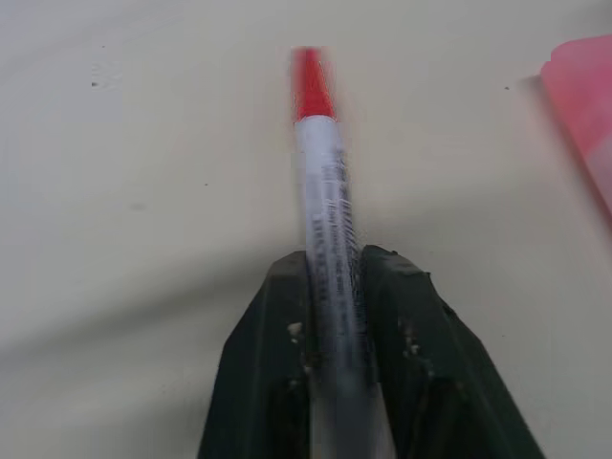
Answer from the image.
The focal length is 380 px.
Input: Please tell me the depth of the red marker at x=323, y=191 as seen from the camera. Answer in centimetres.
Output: 10.1
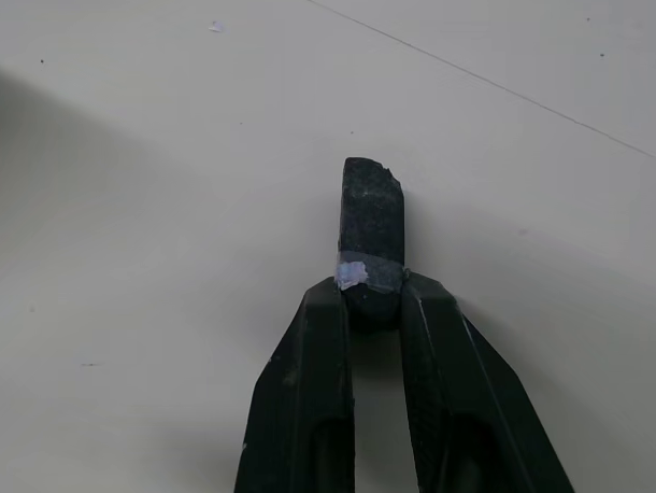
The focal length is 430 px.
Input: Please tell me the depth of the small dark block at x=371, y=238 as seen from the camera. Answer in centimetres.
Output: 9.3
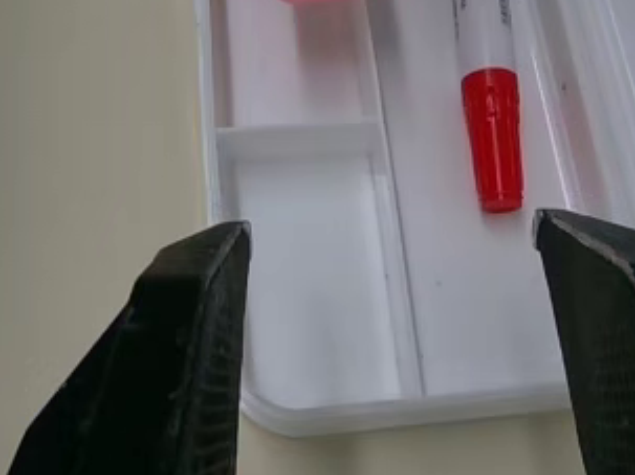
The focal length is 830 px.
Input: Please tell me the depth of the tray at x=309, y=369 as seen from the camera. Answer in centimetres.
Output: 18.1
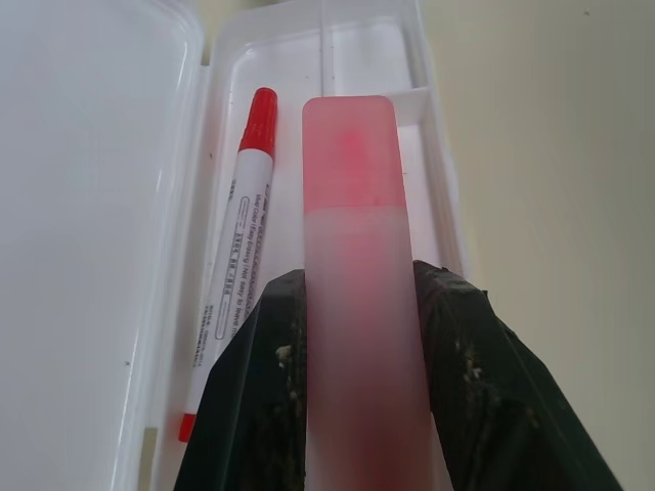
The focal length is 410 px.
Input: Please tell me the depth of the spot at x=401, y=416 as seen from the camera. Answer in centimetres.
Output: 8.0
